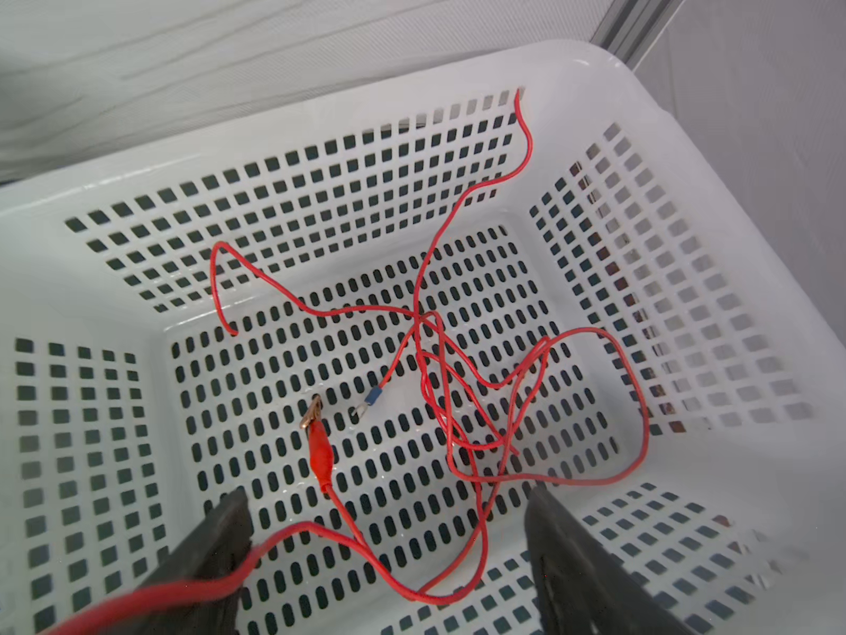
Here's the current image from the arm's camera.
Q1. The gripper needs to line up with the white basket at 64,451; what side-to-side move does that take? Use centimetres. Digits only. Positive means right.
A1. -14.1

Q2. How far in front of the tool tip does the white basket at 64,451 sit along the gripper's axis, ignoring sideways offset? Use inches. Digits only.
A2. 2.1

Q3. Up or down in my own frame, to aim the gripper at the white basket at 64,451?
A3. down

